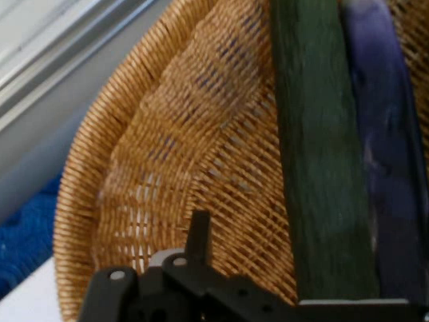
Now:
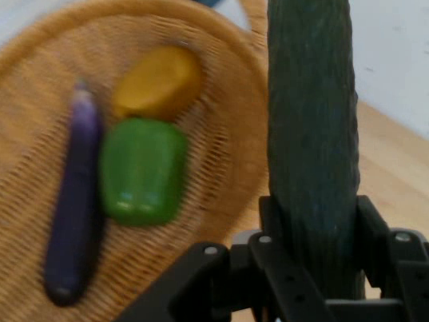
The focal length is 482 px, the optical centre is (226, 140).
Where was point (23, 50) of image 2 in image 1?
out of view
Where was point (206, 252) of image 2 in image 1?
on the gripper
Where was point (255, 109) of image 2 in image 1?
out of view
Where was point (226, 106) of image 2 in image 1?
out of view
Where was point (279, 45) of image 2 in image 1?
moved
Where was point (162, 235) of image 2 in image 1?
out of view
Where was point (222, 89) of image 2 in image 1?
out of view
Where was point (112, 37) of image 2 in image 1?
out of view
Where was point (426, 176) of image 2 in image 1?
out of view
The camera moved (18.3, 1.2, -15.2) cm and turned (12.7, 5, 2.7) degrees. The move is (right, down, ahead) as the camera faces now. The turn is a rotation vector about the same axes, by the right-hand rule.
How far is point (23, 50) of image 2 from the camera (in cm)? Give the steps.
Same point in image 1: out of view, so can't triangulate
Estimated depth ≈ 42.2 cm
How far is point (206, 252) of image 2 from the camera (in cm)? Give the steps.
Same point in image 1: it moves with the camera, so can't triangulate
Estimated depth ≈ 13.4 cm
